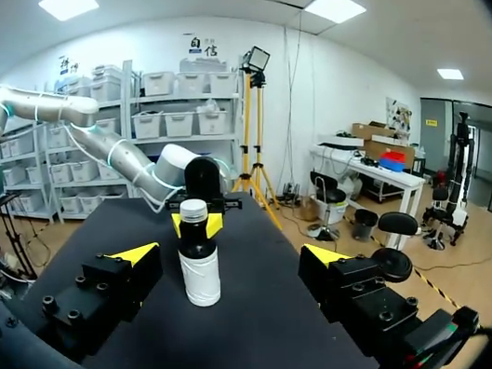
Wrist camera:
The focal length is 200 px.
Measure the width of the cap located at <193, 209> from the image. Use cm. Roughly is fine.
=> 4 centimetres
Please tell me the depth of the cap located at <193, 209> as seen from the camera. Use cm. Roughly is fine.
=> 27 centimetres
